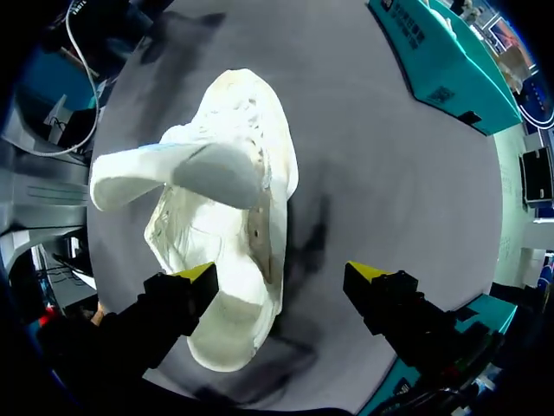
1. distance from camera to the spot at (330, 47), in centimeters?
~21.9 cm
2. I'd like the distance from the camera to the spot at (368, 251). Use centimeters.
~20.2 cm
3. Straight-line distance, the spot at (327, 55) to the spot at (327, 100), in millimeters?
~99 mm
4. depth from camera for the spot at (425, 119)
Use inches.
~8.3 in
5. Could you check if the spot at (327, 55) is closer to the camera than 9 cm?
no
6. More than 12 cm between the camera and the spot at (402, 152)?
yes
